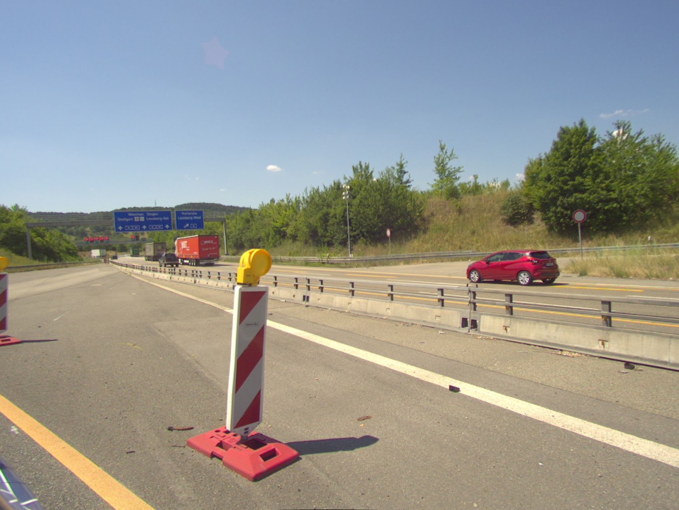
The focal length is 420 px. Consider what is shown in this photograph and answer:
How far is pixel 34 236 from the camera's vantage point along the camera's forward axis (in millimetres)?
73882

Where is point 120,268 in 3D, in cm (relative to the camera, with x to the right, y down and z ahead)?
(-2769, 170, 5306)

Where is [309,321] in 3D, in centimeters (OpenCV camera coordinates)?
(-73, 154, 1012)

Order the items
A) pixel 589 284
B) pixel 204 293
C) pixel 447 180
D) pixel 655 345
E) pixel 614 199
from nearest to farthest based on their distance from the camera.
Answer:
1. pixel 655 345
2. pixel 589 284
3. pixel 204 293
4. pixel 614 199
5. pixel 447 180

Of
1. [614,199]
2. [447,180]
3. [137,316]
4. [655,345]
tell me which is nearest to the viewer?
[655,345]

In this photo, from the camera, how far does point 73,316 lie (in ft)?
38.6

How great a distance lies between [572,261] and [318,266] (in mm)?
30471

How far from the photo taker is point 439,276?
27693 millimetres

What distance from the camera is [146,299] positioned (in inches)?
668

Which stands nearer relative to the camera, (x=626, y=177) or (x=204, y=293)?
(x=204, y=293)

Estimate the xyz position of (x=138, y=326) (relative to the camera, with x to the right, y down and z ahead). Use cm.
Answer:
(-472, 163, 984)

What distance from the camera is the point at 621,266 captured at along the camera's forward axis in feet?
71.7

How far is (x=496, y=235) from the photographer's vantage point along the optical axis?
41.4 meters

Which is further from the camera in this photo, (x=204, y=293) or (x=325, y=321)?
(x=204, y=293)

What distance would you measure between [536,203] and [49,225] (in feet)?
229

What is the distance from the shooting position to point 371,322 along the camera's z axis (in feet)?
32.1

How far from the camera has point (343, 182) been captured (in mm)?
52202

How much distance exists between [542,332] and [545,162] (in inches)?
1440

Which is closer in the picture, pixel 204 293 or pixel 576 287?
pixel 576 287

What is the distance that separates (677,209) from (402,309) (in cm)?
3513

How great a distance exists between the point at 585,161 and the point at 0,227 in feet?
289

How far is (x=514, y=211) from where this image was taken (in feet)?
135

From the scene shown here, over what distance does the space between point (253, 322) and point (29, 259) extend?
2832 inches
